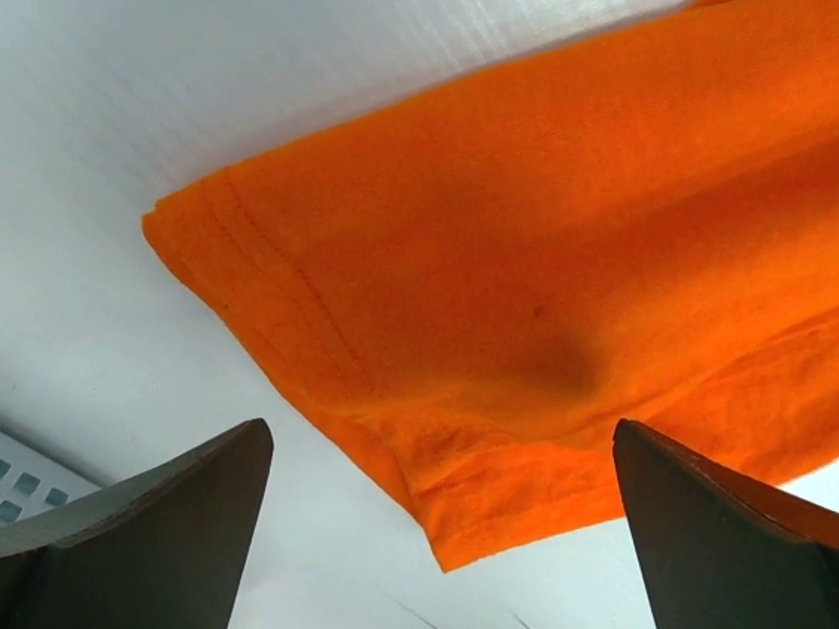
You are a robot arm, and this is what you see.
Seen from the wrist camera, the orange cloth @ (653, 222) is offset from the fingertips by 5 centimeters to the right.
The approach depth from the fingertips to the orange cloth is about 3 centimeters.
In the left-right direction, the white perforated basket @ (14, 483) is displaced from the claw by 14 centimeters to the left.
From where the picture was taken, the white perforated basket is about 19 centimeters away.
